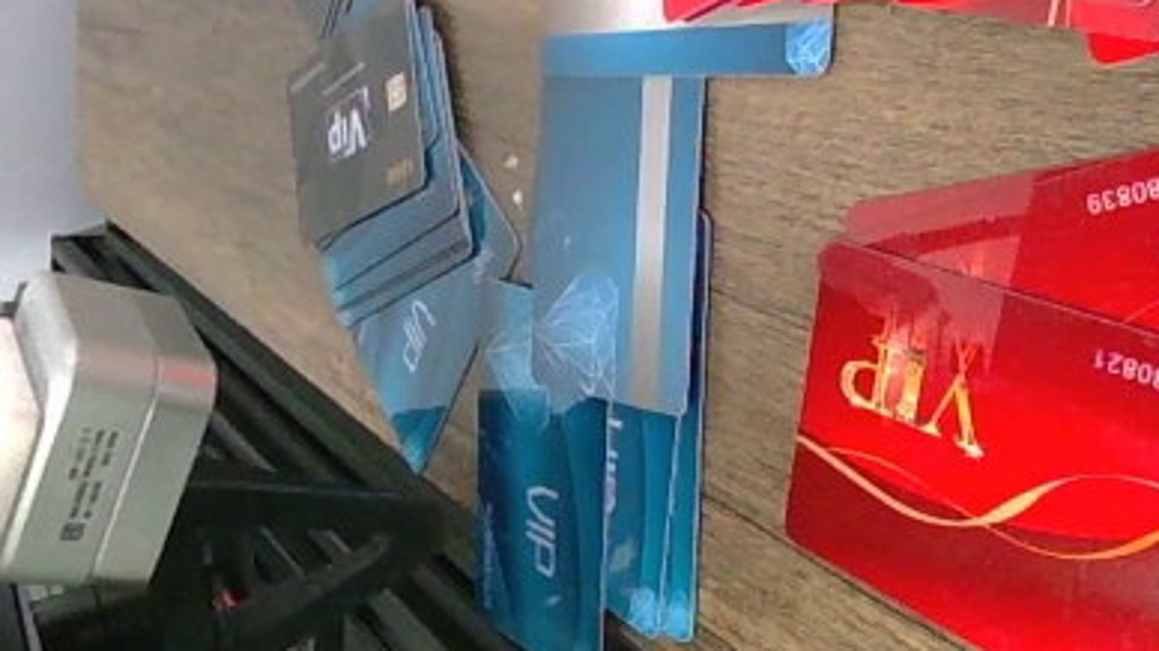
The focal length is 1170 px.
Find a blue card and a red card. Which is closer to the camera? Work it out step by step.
Blue card: at (622, 138), depth: about 23.3 cm
Red card: at (1085, 491), depth: about 15.9 cm
Compare the depths: 15.9 < 23.3
Closer: red card
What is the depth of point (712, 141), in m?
0.216
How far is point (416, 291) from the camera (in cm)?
30.9
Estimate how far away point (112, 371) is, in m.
0.180
